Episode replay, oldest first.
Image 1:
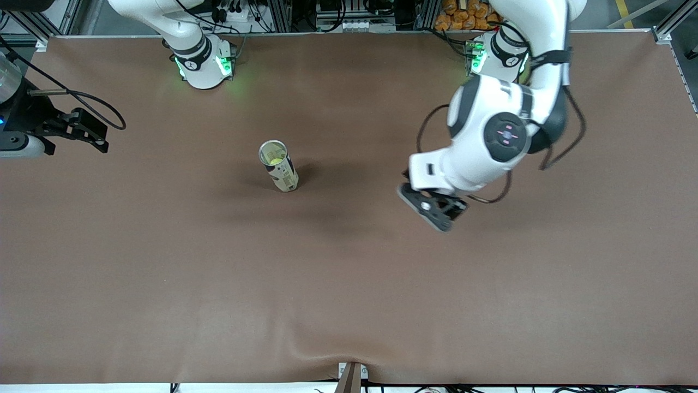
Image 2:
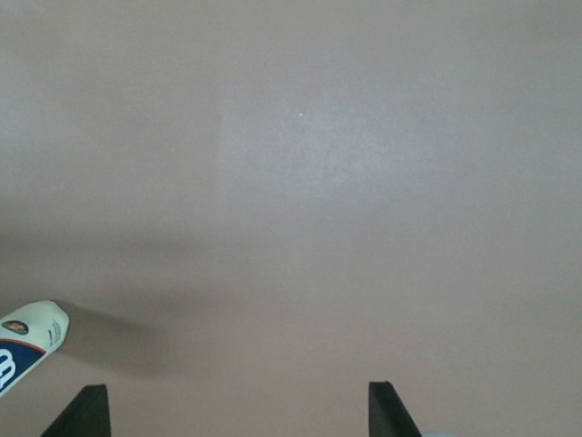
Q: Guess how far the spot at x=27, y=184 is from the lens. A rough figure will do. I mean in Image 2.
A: It's about 59 cm away.
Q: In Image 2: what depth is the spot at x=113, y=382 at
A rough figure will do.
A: The spot at x=113, y=382 sits about 62 cm away.
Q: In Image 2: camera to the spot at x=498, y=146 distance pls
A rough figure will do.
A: I'd say 65 cm.
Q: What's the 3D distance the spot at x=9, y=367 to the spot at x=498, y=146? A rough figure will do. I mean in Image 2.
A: My estimate is 69 cm.
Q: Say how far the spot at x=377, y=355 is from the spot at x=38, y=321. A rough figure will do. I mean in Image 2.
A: It comes to 47 cm.
